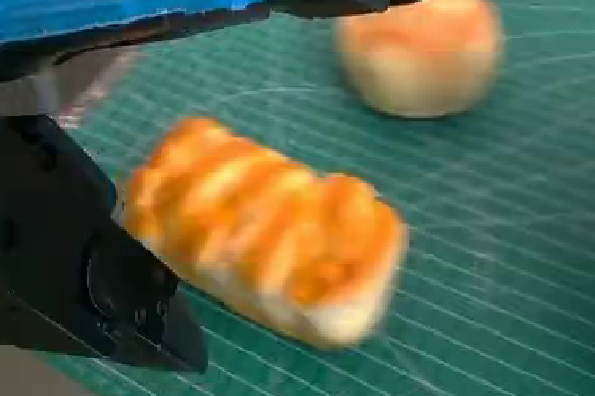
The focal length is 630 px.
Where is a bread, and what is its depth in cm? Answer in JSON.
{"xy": [298, 247], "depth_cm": 21.5}
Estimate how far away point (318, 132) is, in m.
0.301
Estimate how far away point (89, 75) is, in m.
0.338
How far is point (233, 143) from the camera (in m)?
0.250
